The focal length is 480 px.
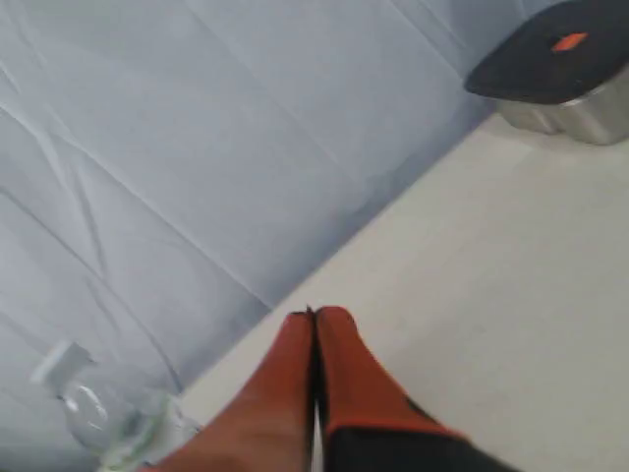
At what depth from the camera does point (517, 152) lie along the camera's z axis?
549 millimetres

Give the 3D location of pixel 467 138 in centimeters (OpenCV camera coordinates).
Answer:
(21.1, -10.7, 66.7)

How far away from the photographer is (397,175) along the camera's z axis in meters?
0.730

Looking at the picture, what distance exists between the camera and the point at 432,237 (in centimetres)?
53.8

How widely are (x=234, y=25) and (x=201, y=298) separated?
1.326ft

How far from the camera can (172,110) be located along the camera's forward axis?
0.636 metres

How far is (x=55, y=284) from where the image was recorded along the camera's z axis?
70.7cm

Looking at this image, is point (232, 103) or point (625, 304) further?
point (232, 103)

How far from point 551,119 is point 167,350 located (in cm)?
63.9

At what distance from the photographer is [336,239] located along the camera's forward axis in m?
0.756

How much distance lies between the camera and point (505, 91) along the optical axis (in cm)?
51.8

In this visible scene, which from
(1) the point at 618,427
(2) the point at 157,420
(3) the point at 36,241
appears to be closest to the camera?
(1) the point at 618,427

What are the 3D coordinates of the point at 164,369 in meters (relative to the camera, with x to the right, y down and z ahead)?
(-0.242, 0.250, 0.796)

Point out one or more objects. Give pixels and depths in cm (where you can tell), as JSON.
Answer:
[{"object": "water bottle", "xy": [103, 413]}, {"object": "dark lid", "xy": [565, 70], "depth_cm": 45.2}]

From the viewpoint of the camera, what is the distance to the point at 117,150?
0.643 metres

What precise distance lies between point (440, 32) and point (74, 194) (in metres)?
0.538

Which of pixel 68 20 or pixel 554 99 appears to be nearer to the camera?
pixel 554 99

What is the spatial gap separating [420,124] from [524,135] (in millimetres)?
168
